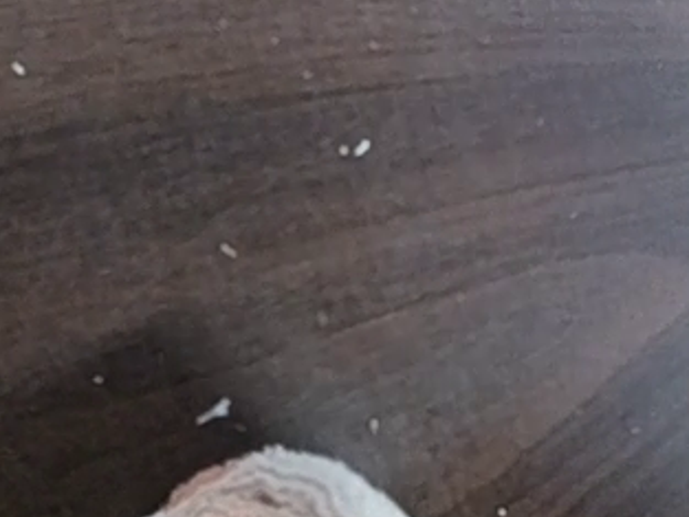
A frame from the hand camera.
Please tell me the depth of point (115, 82) as seen from the camera.
0.10 m
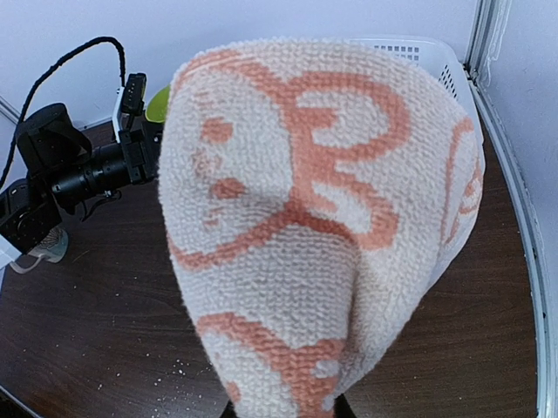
Please tell me the depth of point (150, 57) as seen from the camera.
0.51 m
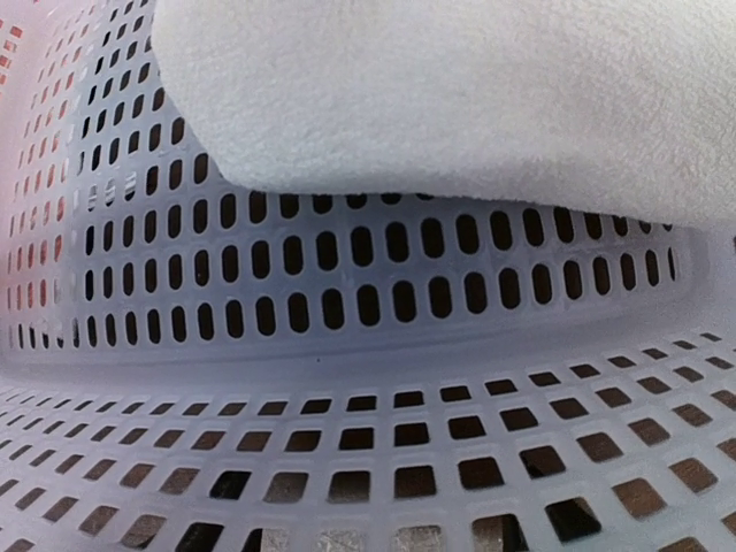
Please tell me the depth of point (301, 232) as seen from the camera.
0.12 m
